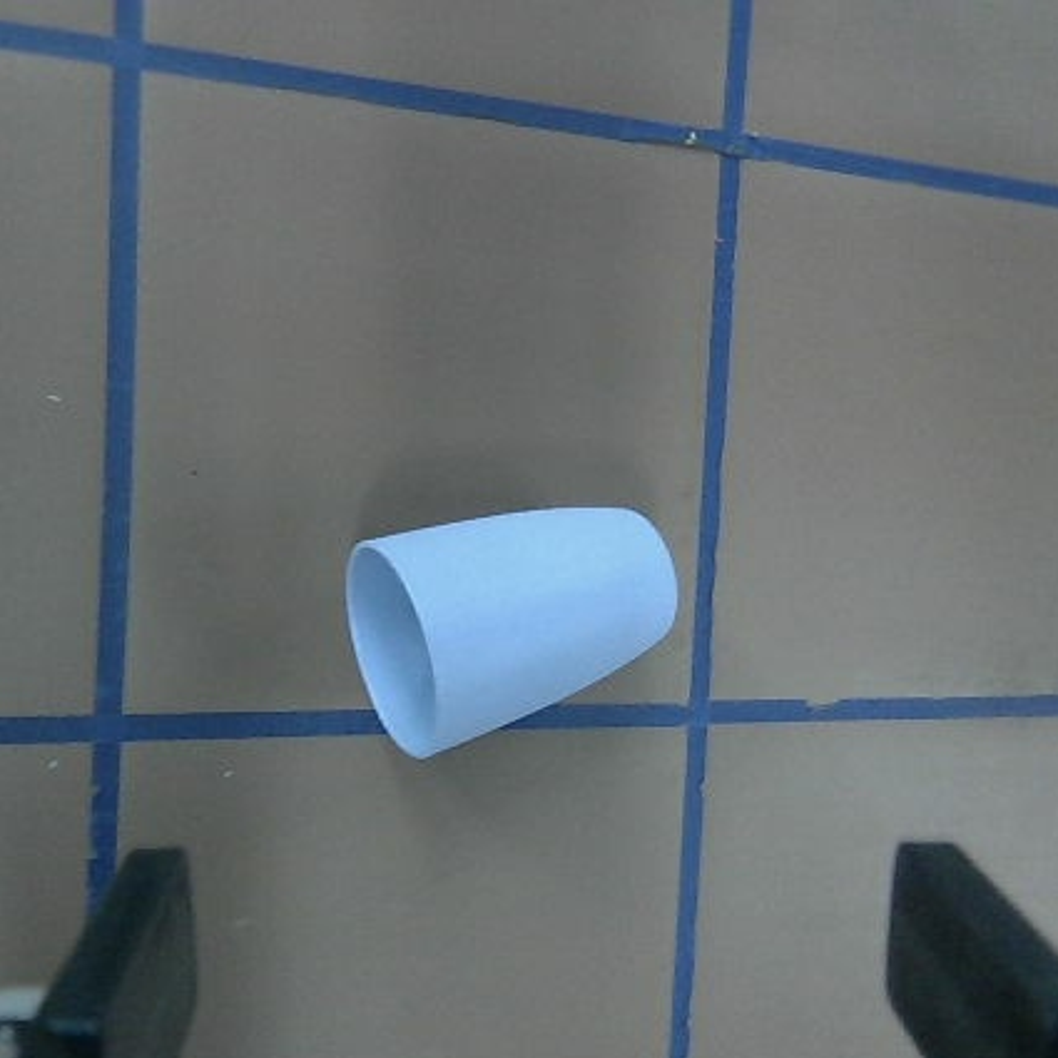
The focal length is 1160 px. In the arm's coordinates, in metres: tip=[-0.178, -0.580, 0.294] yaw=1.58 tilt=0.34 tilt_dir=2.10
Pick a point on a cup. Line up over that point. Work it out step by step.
Cup: pixel (481, 621)
Spot straight below the gripper: (277, 671)
Error right in the picture ≈ 0.058 m
Error up in the picture ≈ 0.020 m
Picture right, in the arm's axes = (cos(yaw), sin(yaw)) = (cos(1.58), sin(1.58)) = (-0.009, 1.000)
Picture up, in the arm's axes = (-sin(yaw), cos(yaw)) = (-1.000, -0.009)
Move = error right * picture right + error up * picture up = 0.058 * (-0.009, 1.000) + 0.020 * (-1.000, -0.009) = (-0.021, 0.058) m
Target = tip + move = (-0.178, -0.580) + (-0.021, 0.058) = (-0.199, -0.522) m
Length of the move = sqrt((-0.021)^2 + 0.058^2) = 0.062 m
Already lined up (within 0.02 m)? 0.062 >= 0.02, so no
